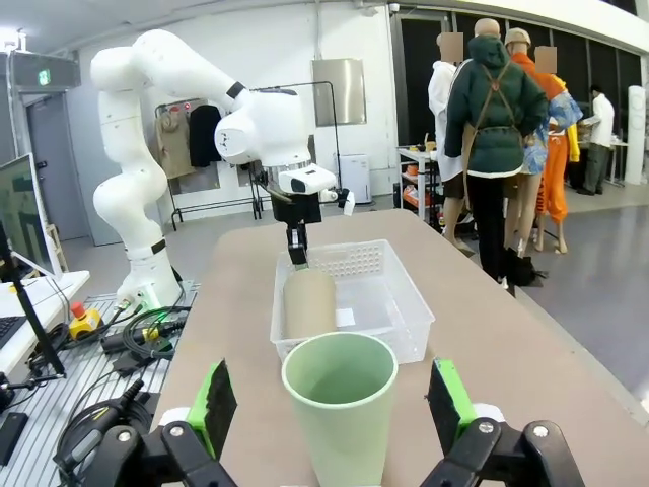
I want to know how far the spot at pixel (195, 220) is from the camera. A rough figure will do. 404 cm
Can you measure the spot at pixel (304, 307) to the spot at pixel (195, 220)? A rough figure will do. 386 cm
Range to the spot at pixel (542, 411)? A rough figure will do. 37 cm
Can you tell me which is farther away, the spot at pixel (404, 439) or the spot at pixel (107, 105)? The spot at pixel (107, 105)
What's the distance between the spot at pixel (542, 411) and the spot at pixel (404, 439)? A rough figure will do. 18 cm
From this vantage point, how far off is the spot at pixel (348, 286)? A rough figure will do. 71 cm
